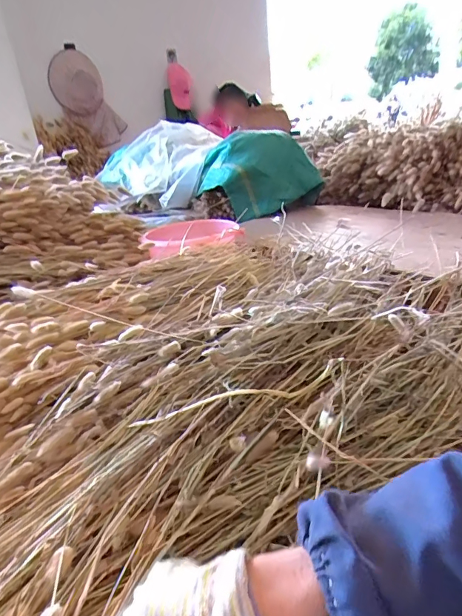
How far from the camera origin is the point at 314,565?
1.017 feet

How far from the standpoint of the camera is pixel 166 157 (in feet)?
5.16

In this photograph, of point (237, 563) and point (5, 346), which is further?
point (5, 346)

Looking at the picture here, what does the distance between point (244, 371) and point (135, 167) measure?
4.125 feet

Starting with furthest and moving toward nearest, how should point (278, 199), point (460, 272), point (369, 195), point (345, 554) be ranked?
1. point (369, 195)
2. point (278, 199)
3. point (460, 272)
4. point (345, 554)

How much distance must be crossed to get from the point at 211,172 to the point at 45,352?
98.8cm

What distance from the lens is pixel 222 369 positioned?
1.759 feet

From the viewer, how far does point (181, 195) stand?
1537mm

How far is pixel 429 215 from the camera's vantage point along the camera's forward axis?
1.27 m

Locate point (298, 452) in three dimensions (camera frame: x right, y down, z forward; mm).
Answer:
(76, 164, 490)

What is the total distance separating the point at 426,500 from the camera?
326mm

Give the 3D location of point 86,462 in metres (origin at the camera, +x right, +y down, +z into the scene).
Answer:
(-0.160, 0.171, 0.479)

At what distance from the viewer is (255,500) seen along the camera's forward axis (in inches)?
17.97

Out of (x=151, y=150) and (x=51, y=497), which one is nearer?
(x=51, y=497)

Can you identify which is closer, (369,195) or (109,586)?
(109,586)

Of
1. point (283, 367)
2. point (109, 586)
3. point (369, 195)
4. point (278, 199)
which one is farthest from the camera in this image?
point (369, 195)

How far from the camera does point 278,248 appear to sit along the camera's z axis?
2.971 feet

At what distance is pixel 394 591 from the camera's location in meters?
0.30

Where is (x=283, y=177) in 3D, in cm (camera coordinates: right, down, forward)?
(16.6, -41.6, 137.7)

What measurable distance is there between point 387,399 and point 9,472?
1.498ft

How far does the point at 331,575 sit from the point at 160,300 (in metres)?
0.48

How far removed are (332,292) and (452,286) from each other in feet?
0.76

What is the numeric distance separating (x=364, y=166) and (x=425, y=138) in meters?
0.23
